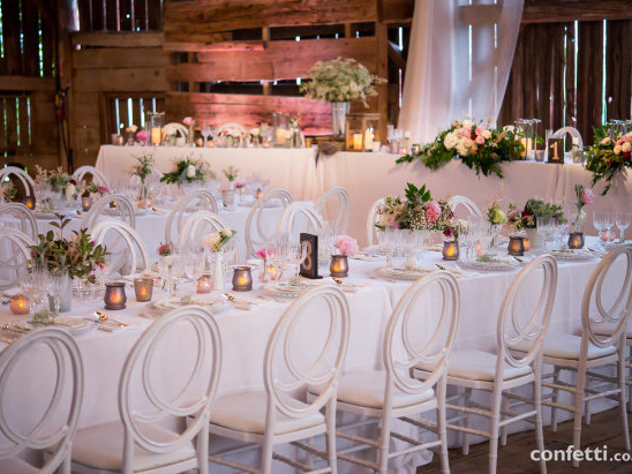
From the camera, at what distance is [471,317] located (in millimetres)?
4432

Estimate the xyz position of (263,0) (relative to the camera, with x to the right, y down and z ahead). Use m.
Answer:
(-0.60, -2.71, 10.60)

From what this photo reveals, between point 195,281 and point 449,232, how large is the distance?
1434 mm

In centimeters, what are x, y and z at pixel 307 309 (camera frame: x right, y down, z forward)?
(-4, 31, 390)

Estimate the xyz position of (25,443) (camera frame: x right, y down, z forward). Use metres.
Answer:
(-0.87, 0.62, 2.77)

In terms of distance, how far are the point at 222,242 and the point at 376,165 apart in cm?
416

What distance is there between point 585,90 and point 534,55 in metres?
0.61

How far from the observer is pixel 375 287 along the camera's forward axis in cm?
415

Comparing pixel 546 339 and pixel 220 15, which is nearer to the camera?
pixel 546 339

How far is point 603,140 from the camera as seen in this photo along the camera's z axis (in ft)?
20.5

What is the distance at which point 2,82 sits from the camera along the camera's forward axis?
1312cm

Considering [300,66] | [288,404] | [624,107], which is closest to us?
[288,404]

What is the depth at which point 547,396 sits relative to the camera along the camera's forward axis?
4.90 meters

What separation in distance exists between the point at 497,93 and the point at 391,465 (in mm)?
5248

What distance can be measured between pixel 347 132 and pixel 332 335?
5281 mm

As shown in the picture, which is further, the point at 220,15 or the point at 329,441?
the point at 220,15

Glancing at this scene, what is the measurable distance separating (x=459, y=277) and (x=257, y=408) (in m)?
1.40

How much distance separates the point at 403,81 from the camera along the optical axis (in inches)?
404

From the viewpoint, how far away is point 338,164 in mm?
8493

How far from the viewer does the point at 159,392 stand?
344 centimetres

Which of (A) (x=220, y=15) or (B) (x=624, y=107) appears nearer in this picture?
(B) (x=624, y=107)

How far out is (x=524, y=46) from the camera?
9.19 m

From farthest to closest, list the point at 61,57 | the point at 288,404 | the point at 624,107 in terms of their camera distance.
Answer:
the point at 61,57 > the point at 624,107 > the point at 288,404
